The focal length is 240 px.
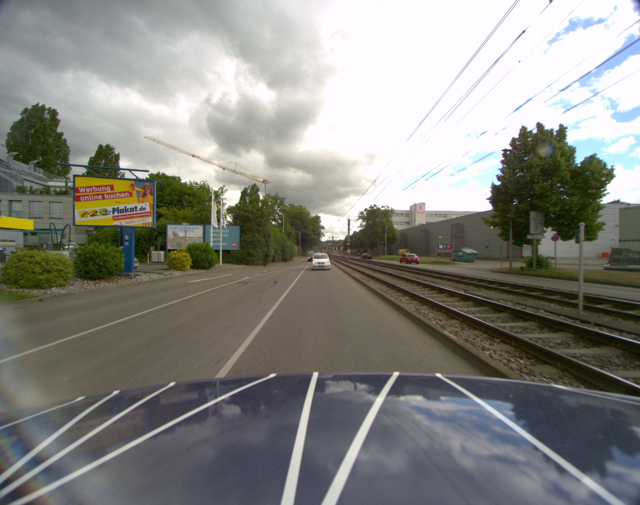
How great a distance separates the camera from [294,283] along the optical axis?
1305 centimetres

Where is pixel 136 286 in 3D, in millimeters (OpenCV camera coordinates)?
(-8691, 1608, 11096)

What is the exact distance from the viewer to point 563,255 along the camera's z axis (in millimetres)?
39448

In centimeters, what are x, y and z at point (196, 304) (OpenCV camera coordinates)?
(-421, 178, 799)

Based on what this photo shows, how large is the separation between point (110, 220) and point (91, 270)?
3.94m

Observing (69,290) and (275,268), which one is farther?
(275,268)

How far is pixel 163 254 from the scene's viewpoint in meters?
21.9

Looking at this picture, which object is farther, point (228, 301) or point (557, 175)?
point (557, 175)

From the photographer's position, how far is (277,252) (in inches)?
1336

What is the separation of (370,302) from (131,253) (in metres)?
13.0

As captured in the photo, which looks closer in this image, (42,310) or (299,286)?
(42,310)

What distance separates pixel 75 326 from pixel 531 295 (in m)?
14.2

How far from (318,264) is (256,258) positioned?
8.73 metres

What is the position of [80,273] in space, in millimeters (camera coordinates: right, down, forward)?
(-10075, 891, 9822)

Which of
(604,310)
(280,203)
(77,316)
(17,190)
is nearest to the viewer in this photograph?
(77,316)

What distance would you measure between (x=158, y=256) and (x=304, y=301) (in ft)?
64.9

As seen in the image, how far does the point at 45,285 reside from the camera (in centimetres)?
819

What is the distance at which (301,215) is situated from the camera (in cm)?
7761

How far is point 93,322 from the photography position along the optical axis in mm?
5859

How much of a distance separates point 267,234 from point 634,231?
33150mm

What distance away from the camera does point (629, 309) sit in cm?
677

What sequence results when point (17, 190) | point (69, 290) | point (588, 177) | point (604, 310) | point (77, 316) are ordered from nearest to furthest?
point (77, 316) < point (604, 310) < point (69, 290) < point (588, 177) < point (17, 190)

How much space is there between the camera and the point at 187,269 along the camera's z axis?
1636cm
